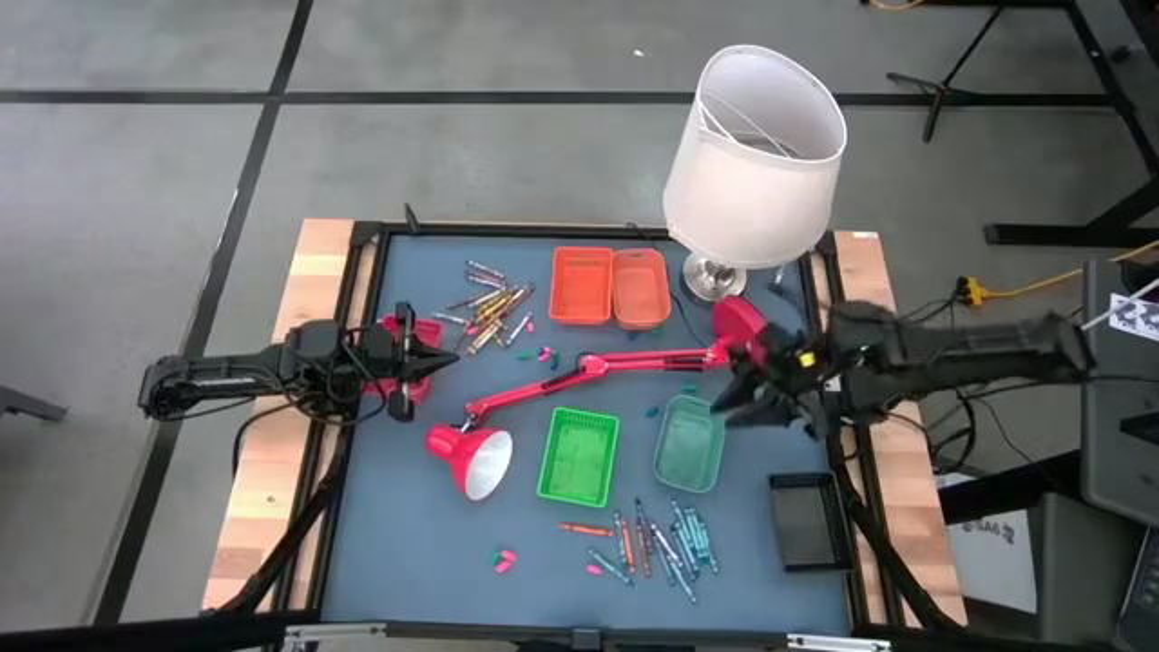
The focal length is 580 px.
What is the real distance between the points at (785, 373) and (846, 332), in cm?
9.1
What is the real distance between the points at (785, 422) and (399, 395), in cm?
53.4
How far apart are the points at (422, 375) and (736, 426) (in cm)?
48.0
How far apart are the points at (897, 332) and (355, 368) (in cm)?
75.7
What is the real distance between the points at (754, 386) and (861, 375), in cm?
26.2
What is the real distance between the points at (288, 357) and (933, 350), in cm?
89.5
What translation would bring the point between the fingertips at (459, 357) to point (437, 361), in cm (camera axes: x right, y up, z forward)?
-3.1, -0.5, -1.3
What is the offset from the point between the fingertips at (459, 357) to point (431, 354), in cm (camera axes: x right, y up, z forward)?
-3.9, 0.6, -1.2
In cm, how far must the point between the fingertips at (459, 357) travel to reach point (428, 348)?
4.9
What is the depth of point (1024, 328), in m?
0.724
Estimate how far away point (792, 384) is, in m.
0.720
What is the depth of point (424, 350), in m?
0.887
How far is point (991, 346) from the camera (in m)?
0.722
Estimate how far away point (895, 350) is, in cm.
73.2
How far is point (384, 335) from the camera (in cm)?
82.6
